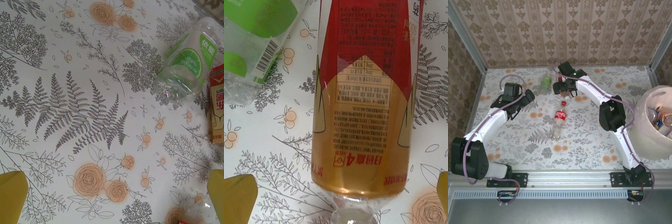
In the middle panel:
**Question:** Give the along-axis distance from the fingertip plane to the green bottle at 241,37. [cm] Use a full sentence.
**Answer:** Along the gripper's pointing direction, the green bottle at 241,37 lies ahead of the fingertips by 6.4 centimetres.

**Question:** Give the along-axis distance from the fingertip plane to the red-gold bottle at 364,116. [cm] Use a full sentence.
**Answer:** Along the gripper's pointing direction, the red-gold bottle at 364,116 lies ahead of the fingertips by 1.9 centimetres.

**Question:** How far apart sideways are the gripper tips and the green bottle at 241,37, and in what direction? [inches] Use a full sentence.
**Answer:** The off-center distance of the green bottle at 241,37 from the gripper centerline is 2.8 inches left.

